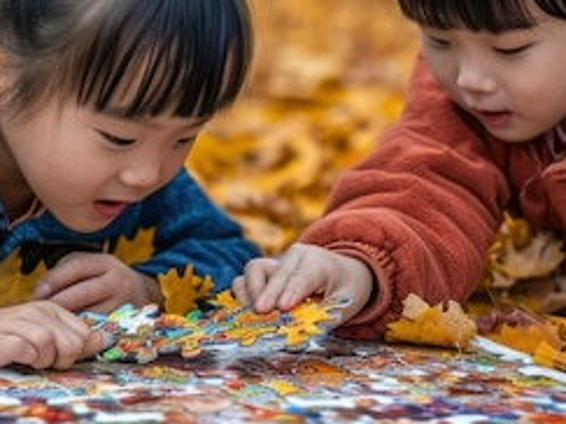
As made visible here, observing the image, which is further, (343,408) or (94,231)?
(94,231)

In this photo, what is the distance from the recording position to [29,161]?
2.62m

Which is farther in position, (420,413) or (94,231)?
(94,231)

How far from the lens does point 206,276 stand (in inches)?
115

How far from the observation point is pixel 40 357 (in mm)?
2421

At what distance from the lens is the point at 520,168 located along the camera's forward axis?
3.05 metres

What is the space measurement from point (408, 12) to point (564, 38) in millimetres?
224

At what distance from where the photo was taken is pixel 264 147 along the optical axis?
4491 millimetres

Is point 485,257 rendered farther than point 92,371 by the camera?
Yes

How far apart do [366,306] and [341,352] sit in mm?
130

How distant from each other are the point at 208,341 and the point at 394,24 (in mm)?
5952

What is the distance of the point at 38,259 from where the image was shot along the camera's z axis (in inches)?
115

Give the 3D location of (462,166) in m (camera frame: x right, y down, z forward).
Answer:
(0.27, -0.07, 2.96)

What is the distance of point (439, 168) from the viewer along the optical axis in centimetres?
296

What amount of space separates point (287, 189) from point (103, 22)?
60.7 inches

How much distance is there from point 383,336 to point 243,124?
2.31 m

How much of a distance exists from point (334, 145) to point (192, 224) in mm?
1522

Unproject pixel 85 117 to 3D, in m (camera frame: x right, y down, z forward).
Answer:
(-0.26, -0.12, 2.52)

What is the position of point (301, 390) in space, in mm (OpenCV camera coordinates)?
(23, 218, 2373)

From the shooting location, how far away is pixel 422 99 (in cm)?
308

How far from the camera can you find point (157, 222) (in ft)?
9.92
